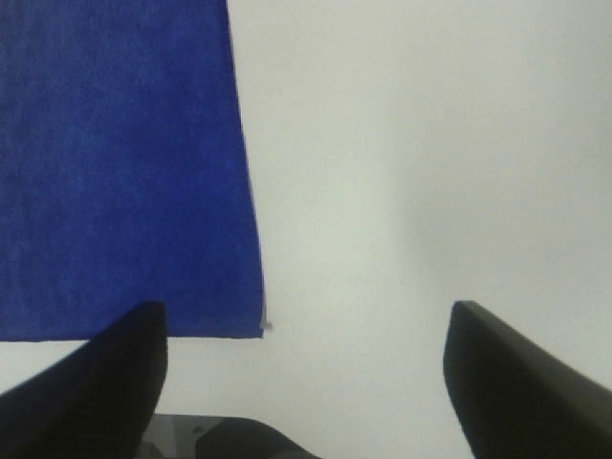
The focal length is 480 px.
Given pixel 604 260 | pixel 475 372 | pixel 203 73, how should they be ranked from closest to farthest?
pixel 475 372 < pixel 604 260 < pixel 203 73

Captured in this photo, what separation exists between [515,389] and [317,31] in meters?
0.25

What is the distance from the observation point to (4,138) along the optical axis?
1.168ft

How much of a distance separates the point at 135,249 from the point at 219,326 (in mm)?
79

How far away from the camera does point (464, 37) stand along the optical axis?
0.27m

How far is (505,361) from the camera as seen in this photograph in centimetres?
9.1

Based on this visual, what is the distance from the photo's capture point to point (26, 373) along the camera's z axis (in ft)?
1.18

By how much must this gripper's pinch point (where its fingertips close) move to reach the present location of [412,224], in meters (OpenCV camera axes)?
(0.061, -0.025, 0.154)

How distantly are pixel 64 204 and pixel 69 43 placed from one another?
11.3cm

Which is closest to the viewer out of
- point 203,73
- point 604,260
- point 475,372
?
point 475,372

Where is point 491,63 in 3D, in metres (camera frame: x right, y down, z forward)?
(0.101, -0.081, 0.261)

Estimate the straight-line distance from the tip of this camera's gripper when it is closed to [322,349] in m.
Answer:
0.18

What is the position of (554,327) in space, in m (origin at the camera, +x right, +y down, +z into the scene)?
(0.129, 0.060, 0.252)

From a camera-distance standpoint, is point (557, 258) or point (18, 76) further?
point (18, 76)

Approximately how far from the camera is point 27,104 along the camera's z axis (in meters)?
0.35

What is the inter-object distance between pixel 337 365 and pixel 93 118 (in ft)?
0.77

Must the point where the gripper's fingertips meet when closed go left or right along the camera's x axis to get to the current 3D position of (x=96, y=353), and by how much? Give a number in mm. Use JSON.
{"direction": "left", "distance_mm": 39}

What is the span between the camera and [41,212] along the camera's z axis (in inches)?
13.72

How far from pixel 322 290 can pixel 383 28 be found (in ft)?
0.52

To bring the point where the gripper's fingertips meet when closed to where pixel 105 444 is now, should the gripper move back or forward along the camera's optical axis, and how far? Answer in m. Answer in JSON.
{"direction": "back", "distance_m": 0.033}

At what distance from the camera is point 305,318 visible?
295mm

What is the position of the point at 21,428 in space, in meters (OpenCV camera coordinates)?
(-0.039, 0.030, 0.066)

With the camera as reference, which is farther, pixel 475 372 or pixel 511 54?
pixel 511 54

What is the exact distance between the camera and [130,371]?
97 millimetres

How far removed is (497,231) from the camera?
261mm

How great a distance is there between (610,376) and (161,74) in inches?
12.37

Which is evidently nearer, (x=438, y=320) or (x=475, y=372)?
(x=475, y=372)
